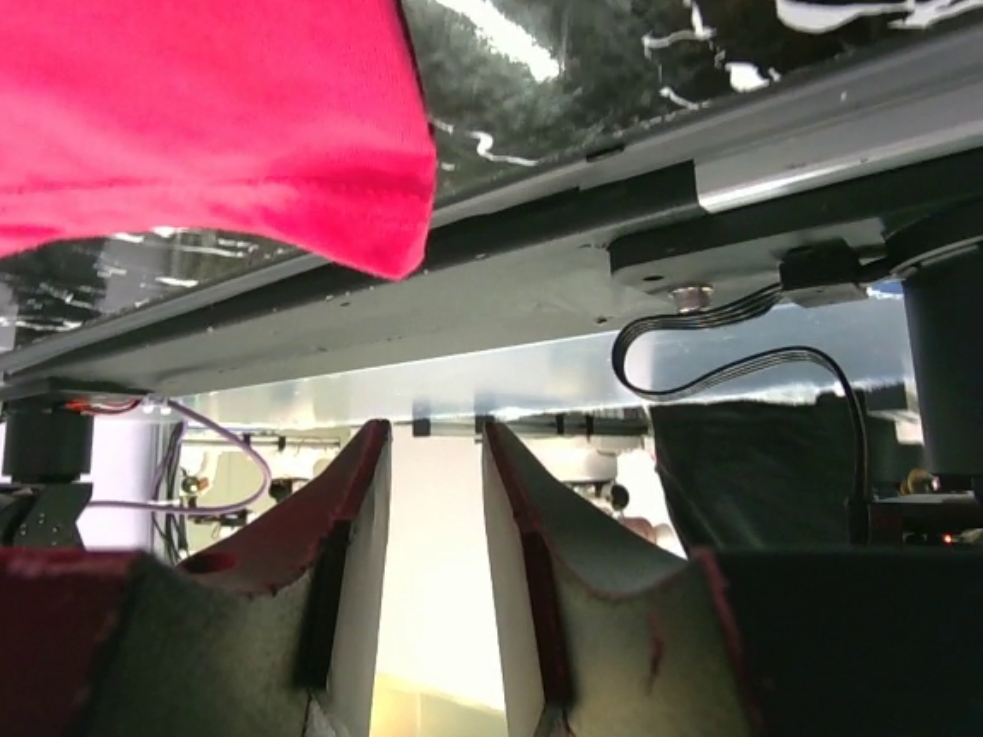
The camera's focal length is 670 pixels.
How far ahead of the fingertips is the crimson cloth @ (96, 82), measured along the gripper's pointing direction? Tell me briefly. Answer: Looking down the gripper's axis, the fingertips are behind the crimson cloth @ (96, 82) by 0.021 metres.
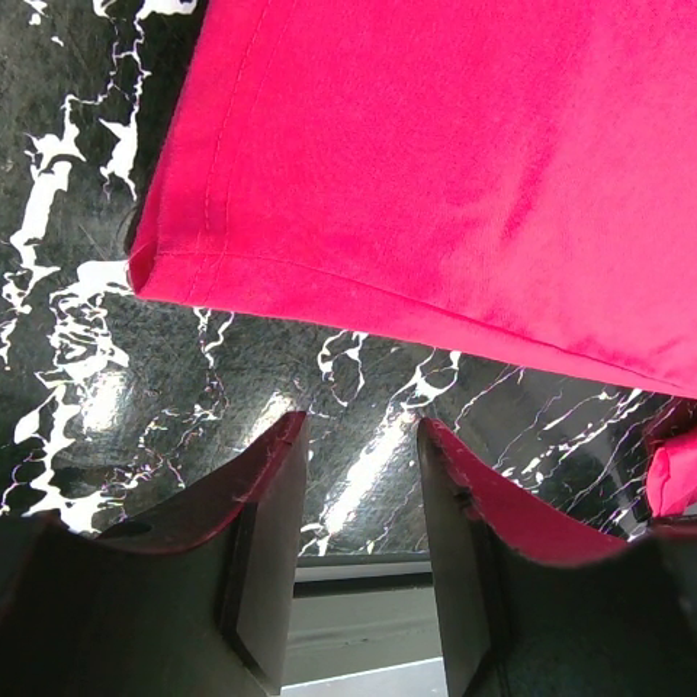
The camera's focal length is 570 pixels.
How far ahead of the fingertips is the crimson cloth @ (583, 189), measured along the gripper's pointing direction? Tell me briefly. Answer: Looking down the gripper's axis, the fingertips are behind the crimson cloth @ (583, 189) by 0.107 metres.
